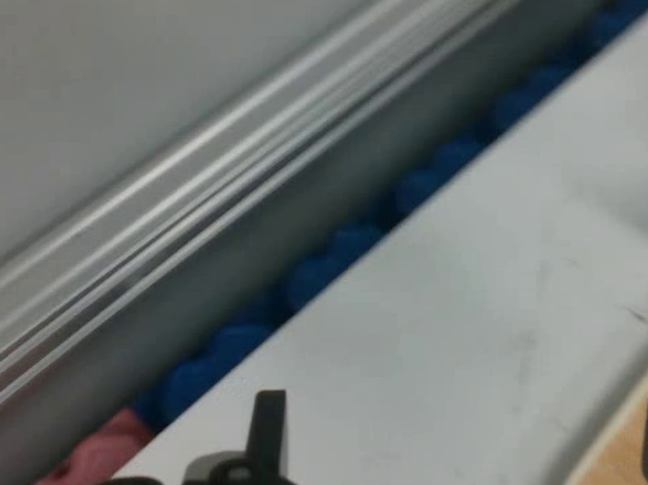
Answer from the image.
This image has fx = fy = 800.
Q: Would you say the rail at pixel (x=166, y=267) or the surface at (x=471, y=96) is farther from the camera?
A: the surface at (x=471, y=96)
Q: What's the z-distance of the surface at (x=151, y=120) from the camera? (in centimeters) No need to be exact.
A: 59cm
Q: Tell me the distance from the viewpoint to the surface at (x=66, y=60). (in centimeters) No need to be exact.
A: 51cm
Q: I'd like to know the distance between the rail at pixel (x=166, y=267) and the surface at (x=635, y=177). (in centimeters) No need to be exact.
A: 34cm
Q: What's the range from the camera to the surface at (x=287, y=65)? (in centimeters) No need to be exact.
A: 65cm
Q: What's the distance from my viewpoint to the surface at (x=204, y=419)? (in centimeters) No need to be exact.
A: 48cm
